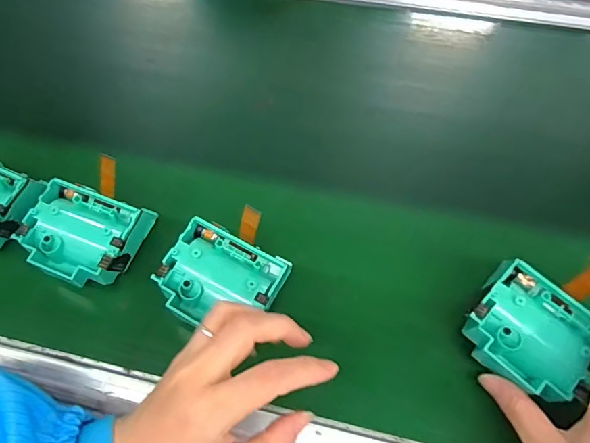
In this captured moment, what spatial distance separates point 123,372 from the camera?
302 mm

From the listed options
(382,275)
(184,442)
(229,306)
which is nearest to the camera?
(184,442)

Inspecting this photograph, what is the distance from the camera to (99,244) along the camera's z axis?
0.973 feet

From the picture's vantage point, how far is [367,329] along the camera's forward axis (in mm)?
334

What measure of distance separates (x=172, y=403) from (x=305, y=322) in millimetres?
126

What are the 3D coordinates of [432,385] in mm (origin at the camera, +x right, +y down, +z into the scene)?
(89, 109, 322)

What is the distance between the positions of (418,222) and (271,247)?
14.6 centimetres

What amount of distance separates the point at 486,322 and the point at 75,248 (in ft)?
0.903

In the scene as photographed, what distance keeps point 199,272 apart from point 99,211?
8.7 cm

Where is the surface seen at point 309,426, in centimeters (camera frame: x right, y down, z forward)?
(0.7, 13.0, 29.5)

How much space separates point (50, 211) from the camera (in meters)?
0.306

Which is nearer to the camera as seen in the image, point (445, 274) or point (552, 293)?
point (552, 293)

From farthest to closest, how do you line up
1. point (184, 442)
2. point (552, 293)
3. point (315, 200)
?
point (315, 200), point (552, 293), point (184, 442)

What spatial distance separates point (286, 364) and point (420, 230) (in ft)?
0.717

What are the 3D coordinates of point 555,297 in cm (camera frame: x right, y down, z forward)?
(16.1, 4.8, 31.7)

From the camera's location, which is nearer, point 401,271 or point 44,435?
point 44,435

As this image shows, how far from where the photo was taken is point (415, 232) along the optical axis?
40.2 centimetres

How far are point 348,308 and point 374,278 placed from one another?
3.3 cm

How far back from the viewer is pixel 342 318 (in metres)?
0.335

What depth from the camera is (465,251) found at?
382 mm

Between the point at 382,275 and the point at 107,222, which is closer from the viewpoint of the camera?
the point at 107,222

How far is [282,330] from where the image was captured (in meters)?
0.245

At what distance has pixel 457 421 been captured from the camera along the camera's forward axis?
0.316 metres
